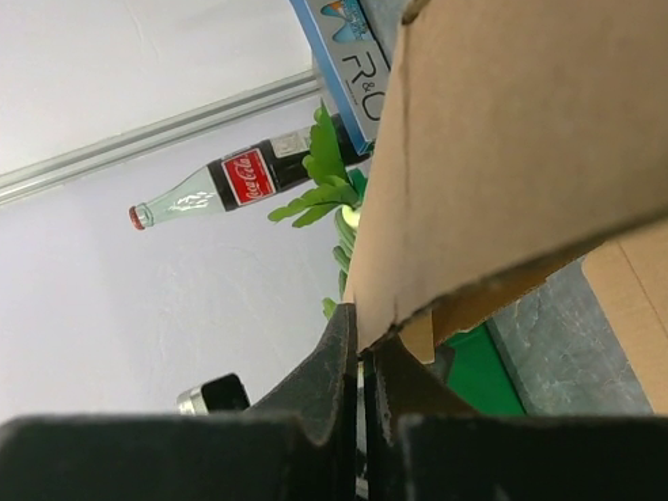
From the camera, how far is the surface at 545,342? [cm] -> 37.0
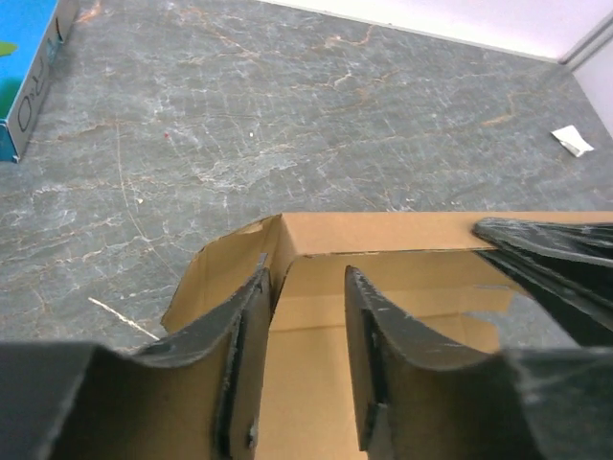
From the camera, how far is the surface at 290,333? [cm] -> 25.5
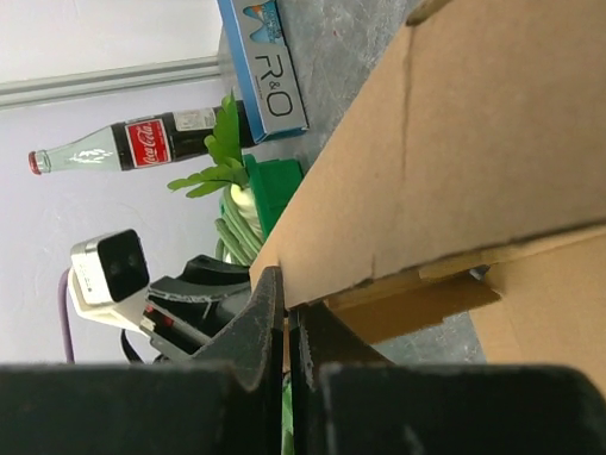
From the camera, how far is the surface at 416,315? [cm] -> 21.6
